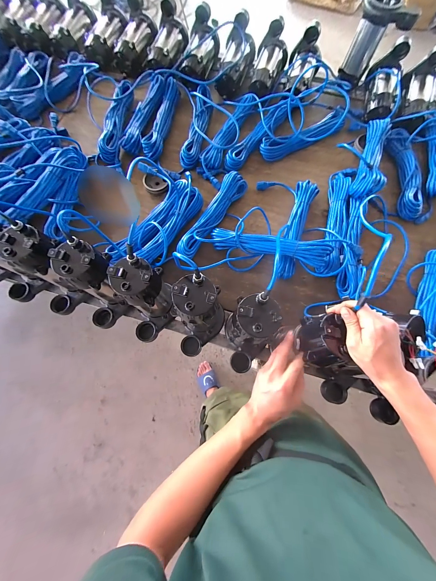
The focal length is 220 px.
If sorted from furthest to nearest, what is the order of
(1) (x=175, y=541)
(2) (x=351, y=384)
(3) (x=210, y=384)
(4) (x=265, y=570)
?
1. (3) (x=210, y=384)
2. (2) (x=351, y=384)
3. (1) (x=175, y=541)
4. (4) (x=265, y=570)

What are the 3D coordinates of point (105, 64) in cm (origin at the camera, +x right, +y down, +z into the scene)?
(-48.5, -97.7, 95.0)

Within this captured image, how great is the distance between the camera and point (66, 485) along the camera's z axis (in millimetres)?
1186

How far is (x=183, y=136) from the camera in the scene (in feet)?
2.843

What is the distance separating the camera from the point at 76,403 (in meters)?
1.251

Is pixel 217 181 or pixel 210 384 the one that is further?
pixel 210 384

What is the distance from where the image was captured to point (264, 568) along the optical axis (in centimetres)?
22.3

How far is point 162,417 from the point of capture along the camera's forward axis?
1301mm

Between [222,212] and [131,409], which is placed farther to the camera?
[131,409]

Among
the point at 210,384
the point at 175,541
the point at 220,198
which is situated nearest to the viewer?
the point at 175,541

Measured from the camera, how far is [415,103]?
2.547 ft

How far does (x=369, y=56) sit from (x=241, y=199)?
0.727 metres

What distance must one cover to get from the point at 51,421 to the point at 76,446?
0.193 meters

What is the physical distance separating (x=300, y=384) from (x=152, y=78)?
3.972 ft

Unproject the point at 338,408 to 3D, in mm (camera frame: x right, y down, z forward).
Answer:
(673, 660, 1222)

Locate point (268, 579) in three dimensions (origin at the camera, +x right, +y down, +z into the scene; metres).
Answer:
(0.050, 0.282, 0.214)

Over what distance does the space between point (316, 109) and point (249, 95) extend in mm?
290

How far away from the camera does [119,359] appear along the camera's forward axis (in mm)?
1359

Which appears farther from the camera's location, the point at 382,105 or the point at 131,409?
the point at 131,409

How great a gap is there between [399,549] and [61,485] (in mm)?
1604

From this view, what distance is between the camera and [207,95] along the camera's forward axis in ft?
2.798

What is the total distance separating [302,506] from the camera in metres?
0.277

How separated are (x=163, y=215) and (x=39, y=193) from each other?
0.410m
